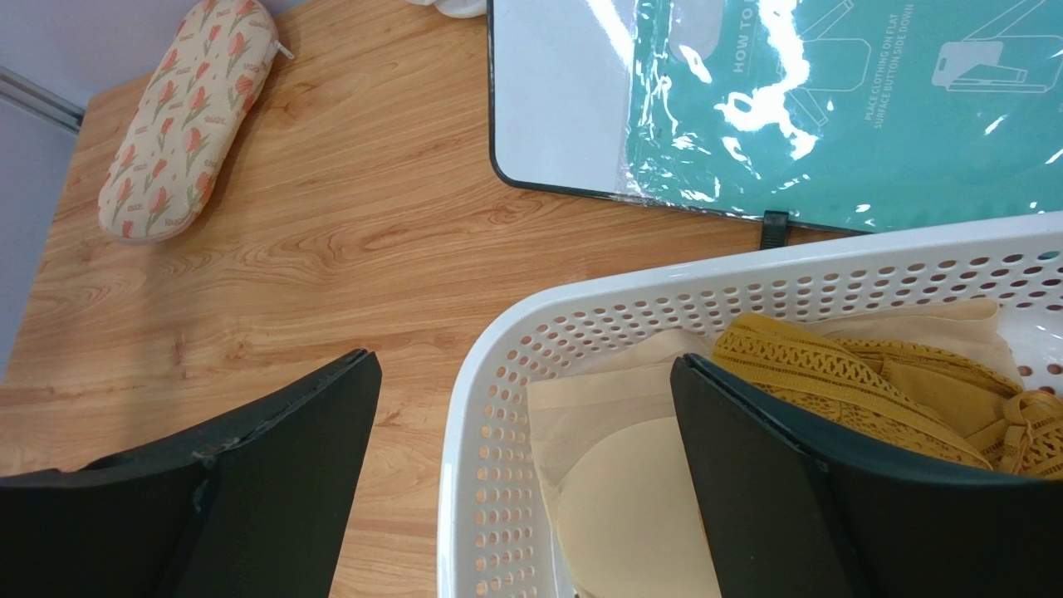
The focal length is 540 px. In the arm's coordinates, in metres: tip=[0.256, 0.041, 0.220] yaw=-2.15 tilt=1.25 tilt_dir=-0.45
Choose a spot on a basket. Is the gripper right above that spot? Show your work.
Basket: pixel (991, 258)
Spot straight below the gripper: (640, 420)
Offset right in the image: about 0.161 m
Offset up in the image: about 0.057 m
Image right, in the arm's axes = (cos(yaw), sin(yaw)) = (cos(-2.15), sin(-2.15)) = (-0.547, -0.837)
Image up, in the arm's axes = (-sin(yaw), cos(yaw)) = (0.837, -0.547)
Move = offset right * image right + offset up * image up = 0.161 * (-0.547, -0.837) + 0.057 * (0.837, -0.547) = (-0.040, -0.166) m
New position = tip + move = (0.256, 0.041) + (-0.040, -0.166) = (0.216, -0.125) m
Length of the move = sqrt((-0.040)^2 + (-0.166)^2) = 0.171 m
Lined up (within 0.02 m)? 0.171 >= 0.02, so no
